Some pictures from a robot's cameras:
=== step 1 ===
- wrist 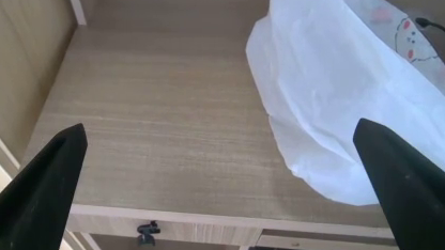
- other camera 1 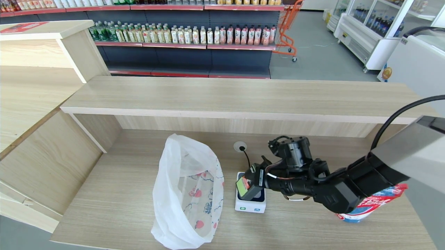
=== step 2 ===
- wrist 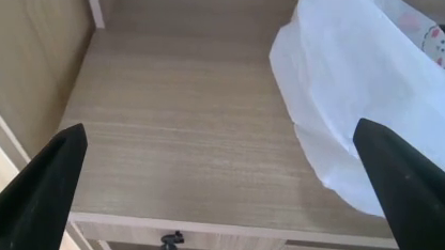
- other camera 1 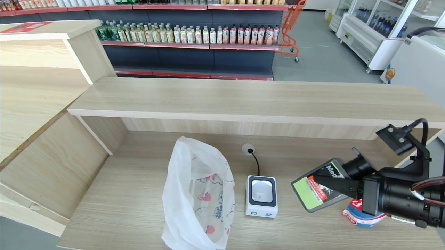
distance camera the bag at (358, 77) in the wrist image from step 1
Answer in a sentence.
The picture puts the bag at (358, 77) in the wrist image from step 1 at a depth of 34.8 cm.
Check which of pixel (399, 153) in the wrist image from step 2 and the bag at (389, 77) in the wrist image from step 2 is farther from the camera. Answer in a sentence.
Depth comparison of pixel (399, 153) in the wrist image from step 2 and the bag at (389, 77) in the wrist image from step 2: the farther is the bag at (389, 77) in the wrist image from step 2.
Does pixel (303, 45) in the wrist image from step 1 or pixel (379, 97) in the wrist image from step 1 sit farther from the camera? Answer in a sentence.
Seen from the camera, of pixel (303, 45) in the wrist image from step 1 and pixel (379, 97) in the wrist image from step 1 the further one is pixel (303, 45) in the wrist image from step 1.
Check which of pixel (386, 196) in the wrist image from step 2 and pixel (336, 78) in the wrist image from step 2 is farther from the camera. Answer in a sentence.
Checking pixel (386, 196) in the wrist image from step 2 against pixel (336, 78) in the wrist image from step 2, the farther from the camera turns out to be pixel (336, 78) in the wrist image from step 2.
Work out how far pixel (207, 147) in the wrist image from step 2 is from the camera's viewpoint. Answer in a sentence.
The camera sees pixel (207, 147) in the wrist image from step 2 at a depth of 42.8 cm.
